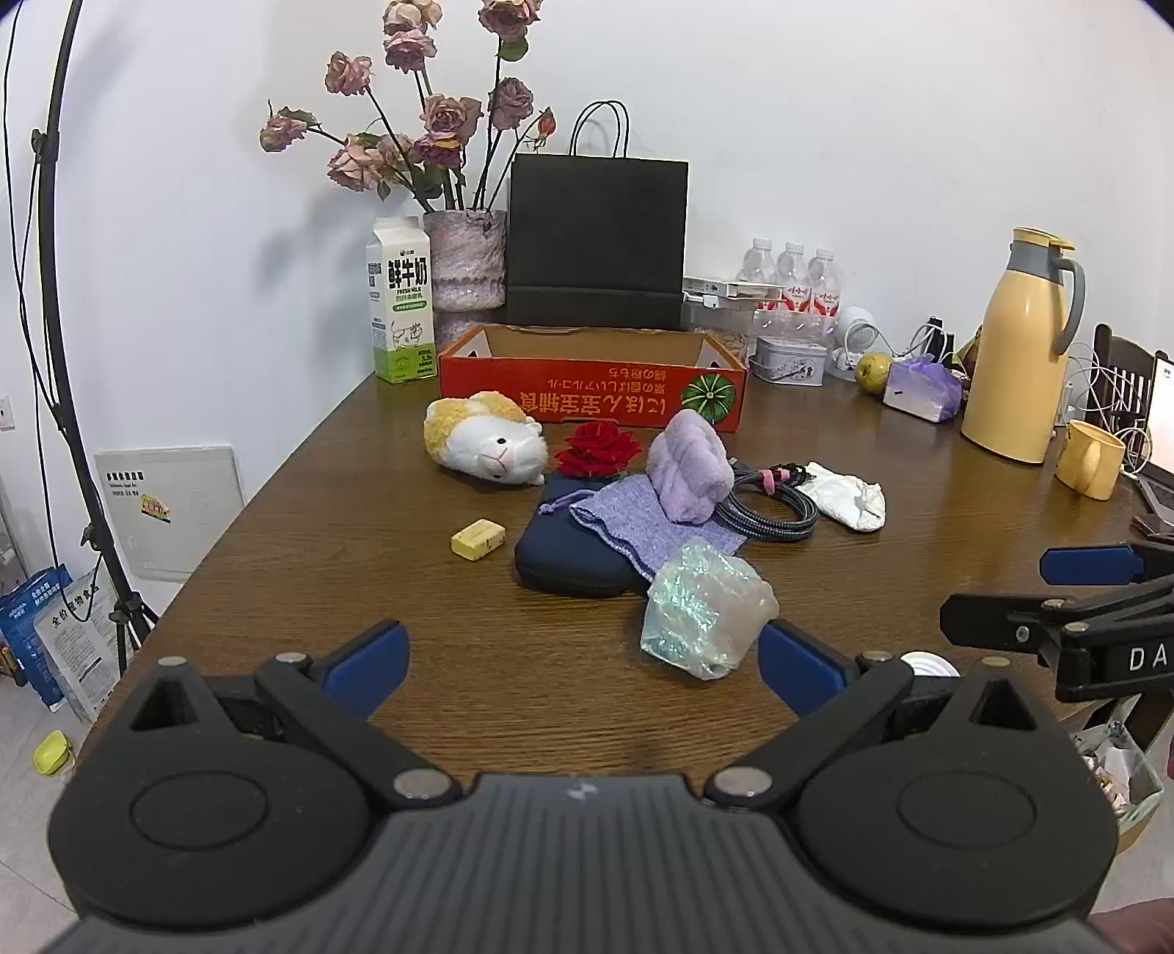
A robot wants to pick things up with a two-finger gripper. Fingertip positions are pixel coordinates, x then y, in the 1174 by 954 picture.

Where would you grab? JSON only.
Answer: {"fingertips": [[448, 545], [494, 561]]}

